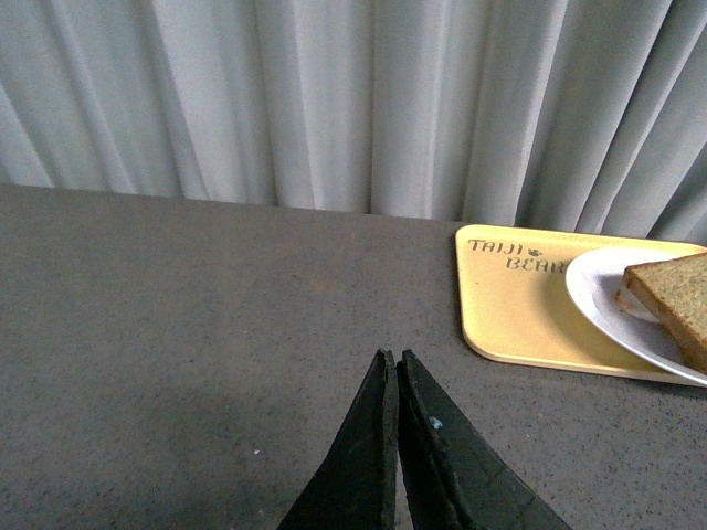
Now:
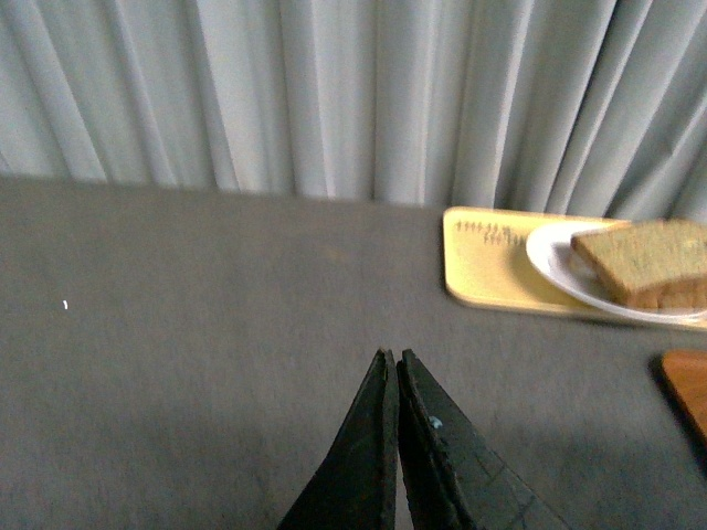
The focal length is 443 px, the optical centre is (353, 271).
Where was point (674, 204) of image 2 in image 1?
out of view
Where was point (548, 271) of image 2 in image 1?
[594, 313]
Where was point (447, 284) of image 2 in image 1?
[465, 328]
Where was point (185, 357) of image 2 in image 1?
[106, 442]
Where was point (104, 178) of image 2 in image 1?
[49, 184]
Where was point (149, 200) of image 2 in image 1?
[103, 213]
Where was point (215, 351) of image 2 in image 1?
[150, 433]
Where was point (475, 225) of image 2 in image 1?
[496, 246]
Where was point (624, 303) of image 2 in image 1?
[703, 365]
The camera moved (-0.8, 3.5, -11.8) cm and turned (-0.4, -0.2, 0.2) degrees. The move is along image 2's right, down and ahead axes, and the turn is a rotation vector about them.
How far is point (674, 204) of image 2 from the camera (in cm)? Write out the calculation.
Same point in image 1: out of view, so can't triangulate
Estimated depth ≈ 67.0 cm
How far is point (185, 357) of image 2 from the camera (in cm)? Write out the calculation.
Same point in image 1: (106, 442)
Lens distortion: small
With the camera's turn undone = (106, 442) rotated by (0.4, 0.2, -0.2) degrees = (109, 439)
Shift in y = 439 - 357 = 82 px
Pixels from centre = 439 - 271 = 168 px
Depth = (focal length × move down - pixels from centre × move ahead) / shift = (443 × 3.5 - 168 × (-11.8)) / 82 = (1550.5 - (-1982.4)) / 82 = 3532.9 / 82 = 43.1 cm
